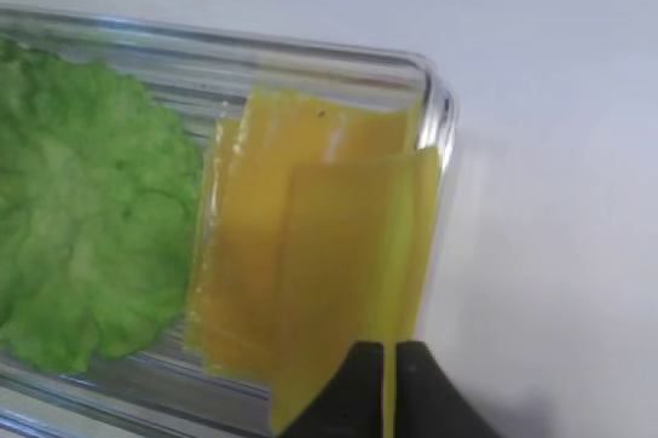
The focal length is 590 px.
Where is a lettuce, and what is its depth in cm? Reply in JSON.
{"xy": [100, 165], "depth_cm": 22.4}
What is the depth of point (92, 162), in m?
0.225
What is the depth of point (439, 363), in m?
0.221
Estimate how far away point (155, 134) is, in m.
0.219
